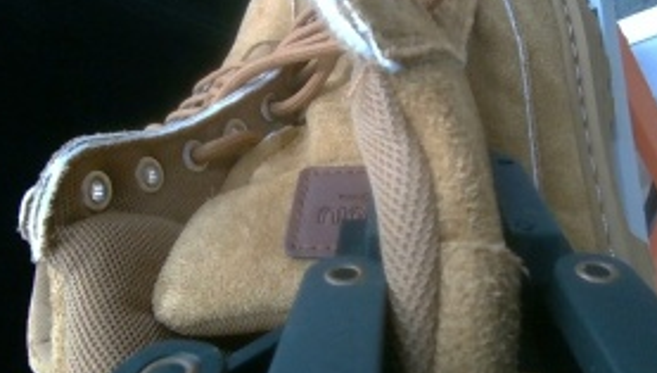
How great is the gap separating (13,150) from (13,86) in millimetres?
126

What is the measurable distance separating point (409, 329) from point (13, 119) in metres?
1.20

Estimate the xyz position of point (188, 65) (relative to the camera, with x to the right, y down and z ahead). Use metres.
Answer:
(-0.313, -0.277, 1.207)

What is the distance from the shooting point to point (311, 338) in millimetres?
62

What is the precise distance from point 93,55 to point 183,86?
194mm

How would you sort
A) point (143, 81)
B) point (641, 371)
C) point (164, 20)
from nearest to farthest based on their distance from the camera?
point (641, 371) → point (164, 20) → point (143, 81)

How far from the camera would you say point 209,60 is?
121.0 centimetres

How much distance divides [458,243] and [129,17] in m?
1.15

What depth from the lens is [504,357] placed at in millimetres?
66

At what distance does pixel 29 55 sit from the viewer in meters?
1.10

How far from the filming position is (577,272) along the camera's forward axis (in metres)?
0.07

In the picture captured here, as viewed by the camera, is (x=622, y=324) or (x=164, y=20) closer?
(x=622, y=324)

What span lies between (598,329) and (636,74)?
19.0cm

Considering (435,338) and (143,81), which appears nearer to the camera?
(435,338)

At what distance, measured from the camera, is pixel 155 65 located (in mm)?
1190

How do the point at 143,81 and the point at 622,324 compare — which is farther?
the point at 143,81

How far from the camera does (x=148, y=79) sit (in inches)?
47.85

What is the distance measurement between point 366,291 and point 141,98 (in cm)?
126.0

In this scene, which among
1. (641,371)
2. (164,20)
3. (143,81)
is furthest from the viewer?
(143,81)

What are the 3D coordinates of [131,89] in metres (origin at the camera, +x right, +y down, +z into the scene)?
(-0.440, -0.223, 1.221)

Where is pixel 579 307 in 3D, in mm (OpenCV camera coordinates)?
(31, 15, 62)

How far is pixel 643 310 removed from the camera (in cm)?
6.0

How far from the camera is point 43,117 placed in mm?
1118
